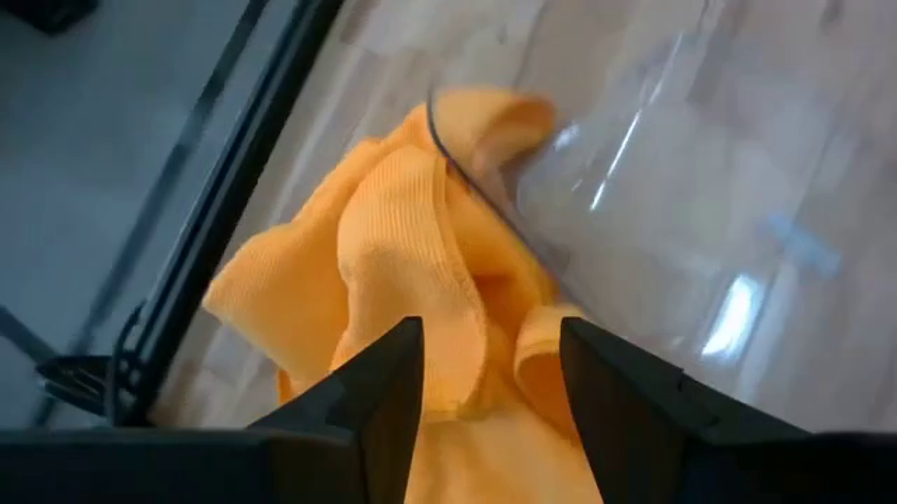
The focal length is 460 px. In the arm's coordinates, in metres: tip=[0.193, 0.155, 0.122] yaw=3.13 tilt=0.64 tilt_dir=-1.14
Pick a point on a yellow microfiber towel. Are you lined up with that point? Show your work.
Yellow microfiber towel: at (394, 249)
Spot straight below the gripper: (527, 342)
Offset right in the picture ~ -0.054 m
Offset up in the picture ~ 0.039 m
Picture right, in the arm's axes = (cos(yaw), sin(yaw)) = (cos(3.13), sin(3.13)) = (-1.000, 0.012)
Picture up, in the arm's axes = (-sin(yaw), cos(yaw)) = (-0.012, -1.000)
Move = offset right * picture right + offset up * picture up = -0.054 * (-1.000, 0.012) + 0.039 * (-0.012, -1.000) = (0.054, -0.040) m
Goal = tip + move = (0.193, 0.155) + (0.054, -0.040) = (0.247, 0.115) m
Length of the move = sqrt(0.054**2 + (-0.040)**2) = 0.067 m
Lined up (within 0.02 m)? 0.067 >= 0.02, so no
